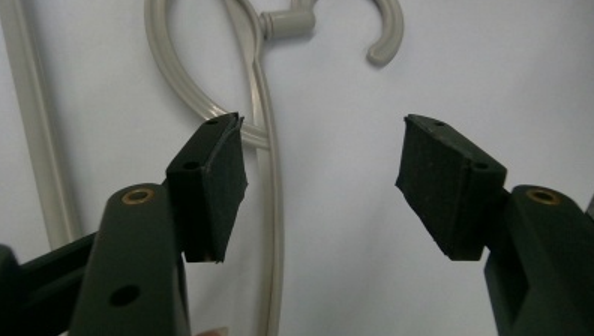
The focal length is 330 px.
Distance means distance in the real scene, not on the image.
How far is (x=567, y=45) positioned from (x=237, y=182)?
23.2 cm

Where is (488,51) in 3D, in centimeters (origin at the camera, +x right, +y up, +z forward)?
(11.4, 7.0, 19.1)

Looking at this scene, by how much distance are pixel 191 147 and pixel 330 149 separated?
0.09 m

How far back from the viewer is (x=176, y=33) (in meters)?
0.16

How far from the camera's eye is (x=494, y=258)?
0.08 meters

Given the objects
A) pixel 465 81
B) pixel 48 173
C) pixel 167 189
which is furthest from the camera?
pixel 465 81

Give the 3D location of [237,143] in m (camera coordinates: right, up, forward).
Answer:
(-0.019, 0.008, 0.104)

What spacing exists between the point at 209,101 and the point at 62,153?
6.5 centimetres

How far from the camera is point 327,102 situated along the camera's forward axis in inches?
6.49

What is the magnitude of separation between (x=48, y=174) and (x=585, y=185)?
0.27 m

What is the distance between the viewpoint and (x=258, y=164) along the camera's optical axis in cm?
15.1

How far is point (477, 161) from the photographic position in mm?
78

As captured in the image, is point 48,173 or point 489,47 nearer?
point 48,173

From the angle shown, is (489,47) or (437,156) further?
(489,47)

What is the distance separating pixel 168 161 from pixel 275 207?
0.168ft

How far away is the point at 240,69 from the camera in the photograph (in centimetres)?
16.0

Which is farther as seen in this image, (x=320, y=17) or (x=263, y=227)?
(x=320, y=17)

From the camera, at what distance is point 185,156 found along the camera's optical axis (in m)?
0.08

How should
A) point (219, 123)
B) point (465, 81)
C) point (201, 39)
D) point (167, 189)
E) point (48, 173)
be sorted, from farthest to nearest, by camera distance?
point (465, 81)
point (201, 39)
point (48, 173)
point (219, 123)
point (167, 189)

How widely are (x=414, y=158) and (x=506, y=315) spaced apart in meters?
0.05

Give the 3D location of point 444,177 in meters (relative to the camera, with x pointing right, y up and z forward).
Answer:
(0.040, -0.003, 0.087)

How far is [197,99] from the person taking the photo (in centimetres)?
15.2

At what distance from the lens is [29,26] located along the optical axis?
147 mm
